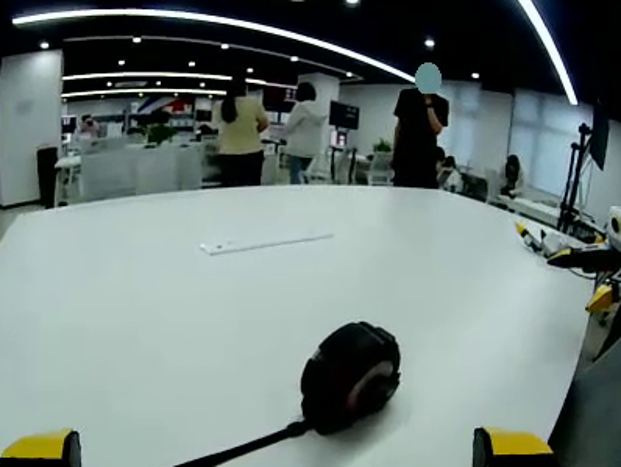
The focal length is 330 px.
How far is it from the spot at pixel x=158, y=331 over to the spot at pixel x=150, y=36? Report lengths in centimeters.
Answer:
It comes to 642.4 centimeters.
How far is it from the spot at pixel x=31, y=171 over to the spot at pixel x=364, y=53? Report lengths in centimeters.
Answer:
It comes to 643.6 centimeters.
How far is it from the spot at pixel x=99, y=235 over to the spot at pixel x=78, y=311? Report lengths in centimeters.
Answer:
It comes to 34.1 centimeters.
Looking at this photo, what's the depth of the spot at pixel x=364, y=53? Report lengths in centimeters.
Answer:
561.2 centimeters, roughly.
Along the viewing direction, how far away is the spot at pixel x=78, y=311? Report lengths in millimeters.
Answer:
It's roughly 351 millimeters from the lens.
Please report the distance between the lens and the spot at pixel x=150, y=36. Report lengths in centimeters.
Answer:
I'd estimate 478.2 centimeters.
